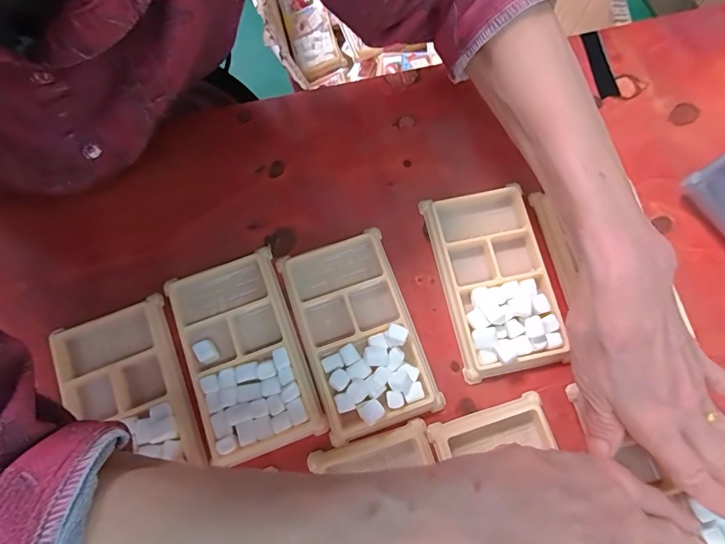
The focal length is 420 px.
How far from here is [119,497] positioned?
0.153 metres

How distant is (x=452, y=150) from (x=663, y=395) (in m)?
0.221

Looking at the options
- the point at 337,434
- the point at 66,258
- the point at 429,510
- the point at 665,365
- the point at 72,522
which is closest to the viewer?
the point at 72,522

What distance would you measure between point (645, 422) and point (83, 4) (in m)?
0.356

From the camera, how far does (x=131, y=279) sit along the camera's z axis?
30.8 centimetres

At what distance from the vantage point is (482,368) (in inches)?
11.14

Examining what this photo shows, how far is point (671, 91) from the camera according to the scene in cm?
35.4

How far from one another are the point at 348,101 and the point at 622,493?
32.5cm

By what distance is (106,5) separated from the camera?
0.199 m

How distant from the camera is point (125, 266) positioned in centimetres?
31.0

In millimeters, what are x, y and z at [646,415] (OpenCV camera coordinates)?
(156, 79, 229)

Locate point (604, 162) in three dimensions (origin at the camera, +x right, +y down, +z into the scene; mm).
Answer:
(133, -61, 230)

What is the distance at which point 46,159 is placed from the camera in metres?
0.263

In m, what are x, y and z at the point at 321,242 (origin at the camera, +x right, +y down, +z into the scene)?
(-0.031, -0.023, 0.319)

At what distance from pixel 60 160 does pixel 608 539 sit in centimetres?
38.1

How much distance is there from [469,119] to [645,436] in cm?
25.7

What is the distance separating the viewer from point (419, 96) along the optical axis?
0.354 metres

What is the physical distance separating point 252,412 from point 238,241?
125 millimetres

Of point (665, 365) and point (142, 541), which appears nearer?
point (142, 541)

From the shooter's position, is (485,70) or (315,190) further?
(315,190)

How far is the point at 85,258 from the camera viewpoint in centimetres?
31.0

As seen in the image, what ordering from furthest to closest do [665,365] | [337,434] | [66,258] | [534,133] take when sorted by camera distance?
[66,258] > [337,434] > [534,133] > [665,365]

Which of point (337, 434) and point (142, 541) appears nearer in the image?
point (142, 541)
